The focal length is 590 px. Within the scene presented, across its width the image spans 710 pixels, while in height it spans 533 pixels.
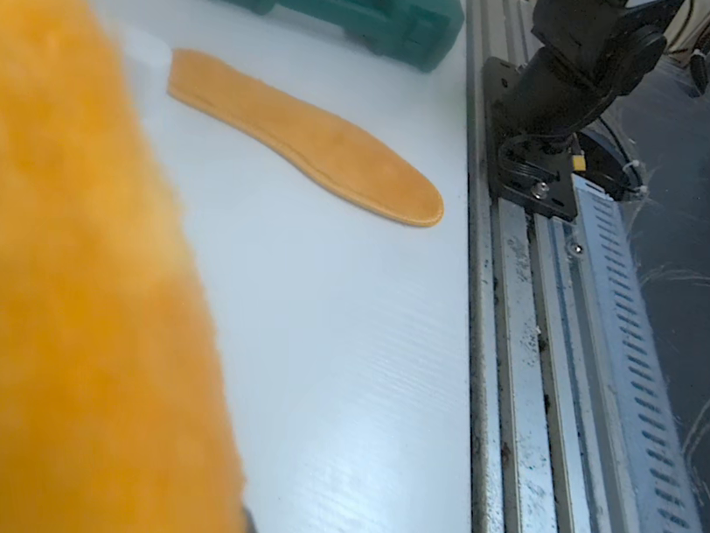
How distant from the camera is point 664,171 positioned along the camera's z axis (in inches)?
24.98

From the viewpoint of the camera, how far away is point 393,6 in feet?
1.736

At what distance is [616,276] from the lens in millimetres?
502

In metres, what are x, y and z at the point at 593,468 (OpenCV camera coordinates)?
(0.124, 0.102, 0.383)

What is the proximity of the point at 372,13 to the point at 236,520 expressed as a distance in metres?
0.516

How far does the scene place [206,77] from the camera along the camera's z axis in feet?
1.397

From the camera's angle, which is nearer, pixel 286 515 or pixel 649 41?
pixel 286 515

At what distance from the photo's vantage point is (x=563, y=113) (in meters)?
0.517

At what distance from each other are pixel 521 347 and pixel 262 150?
0.676 ft

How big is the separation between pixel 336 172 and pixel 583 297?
0.190m

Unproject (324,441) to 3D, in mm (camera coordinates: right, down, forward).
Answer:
(-19, 82, 313)

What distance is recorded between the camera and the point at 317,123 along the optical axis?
1.478 feet

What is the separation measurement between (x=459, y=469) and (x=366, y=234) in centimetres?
14.5

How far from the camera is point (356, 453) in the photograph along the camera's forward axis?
0.319m

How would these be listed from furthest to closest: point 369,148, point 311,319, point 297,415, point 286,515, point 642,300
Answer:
point 642,300, point 369,148, point 311,319, point 297,415, point 286,515

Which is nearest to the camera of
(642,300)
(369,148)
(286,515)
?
(286,515)

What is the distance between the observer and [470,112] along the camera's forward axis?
572 mm

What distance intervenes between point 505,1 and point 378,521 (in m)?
0.636

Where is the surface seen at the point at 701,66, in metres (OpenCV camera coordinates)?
(0.390, -0.226, 0.799)

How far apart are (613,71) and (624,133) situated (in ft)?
0.606

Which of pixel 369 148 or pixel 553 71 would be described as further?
pixel 553 71

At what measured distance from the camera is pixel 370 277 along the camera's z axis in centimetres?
39.3

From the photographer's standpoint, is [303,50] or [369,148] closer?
[369,148]
